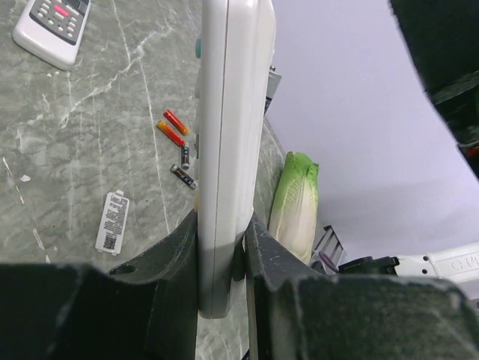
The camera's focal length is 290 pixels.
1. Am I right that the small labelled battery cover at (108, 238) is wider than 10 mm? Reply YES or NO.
YES
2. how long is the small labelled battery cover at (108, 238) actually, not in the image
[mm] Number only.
62
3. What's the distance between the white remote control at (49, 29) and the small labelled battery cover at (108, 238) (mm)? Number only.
222
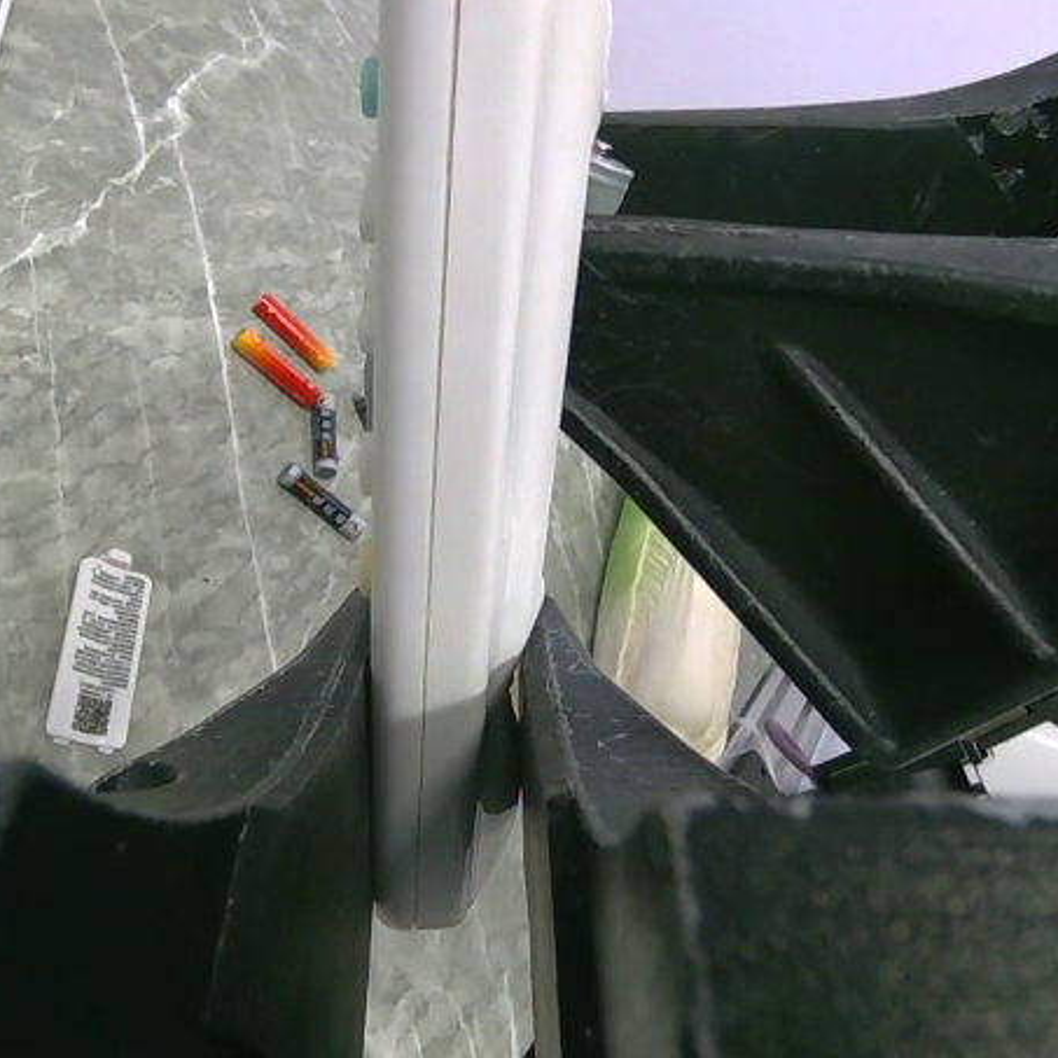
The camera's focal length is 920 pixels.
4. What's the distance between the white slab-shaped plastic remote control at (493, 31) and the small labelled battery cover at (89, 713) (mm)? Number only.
246
